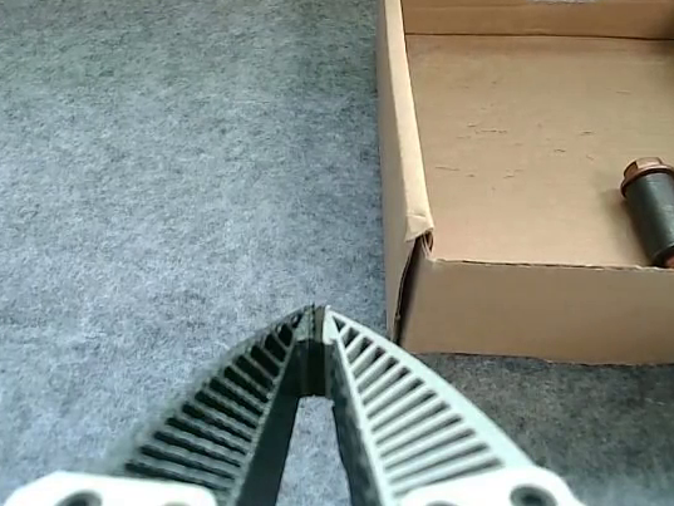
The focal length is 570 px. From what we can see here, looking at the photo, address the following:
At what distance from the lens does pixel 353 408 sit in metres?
0.098

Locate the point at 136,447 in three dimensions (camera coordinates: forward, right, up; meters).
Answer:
(0.087, -0.030, -0.029)

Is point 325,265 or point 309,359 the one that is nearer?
point 309,359

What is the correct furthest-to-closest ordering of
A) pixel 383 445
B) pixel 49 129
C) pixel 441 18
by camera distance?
pixel 441 18 → pixel 49 129 → pixel 383 445

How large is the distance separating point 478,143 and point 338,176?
0.065m

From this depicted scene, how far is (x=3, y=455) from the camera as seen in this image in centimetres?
17.6

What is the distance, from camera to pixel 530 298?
156 mm

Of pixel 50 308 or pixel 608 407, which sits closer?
pixel 608 407

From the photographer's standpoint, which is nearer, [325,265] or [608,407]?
[608,407]

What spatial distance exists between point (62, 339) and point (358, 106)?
0.523ft

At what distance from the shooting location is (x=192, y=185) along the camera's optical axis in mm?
238

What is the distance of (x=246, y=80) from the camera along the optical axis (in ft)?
0.907

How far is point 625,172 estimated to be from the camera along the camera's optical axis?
230mm

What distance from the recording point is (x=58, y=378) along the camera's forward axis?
0.190 meters

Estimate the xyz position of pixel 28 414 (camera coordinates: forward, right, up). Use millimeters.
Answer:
(183, -98, -51)

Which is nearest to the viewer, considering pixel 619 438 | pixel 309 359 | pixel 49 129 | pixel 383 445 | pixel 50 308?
pixel 383 445

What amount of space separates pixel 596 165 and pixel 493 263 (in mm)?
130

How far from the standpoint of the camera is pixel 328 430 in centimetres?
17.8

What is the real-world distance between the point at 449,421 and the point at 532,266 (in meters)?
0.062

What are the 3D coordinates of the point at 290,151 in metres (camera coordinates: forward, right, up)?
(0.249, -0.020, 0.045)

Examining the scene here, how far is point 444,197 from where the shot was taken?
0.232 meters

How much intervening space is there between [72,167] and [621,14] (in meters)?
0.274

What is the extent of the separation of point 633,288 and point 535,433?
57mm
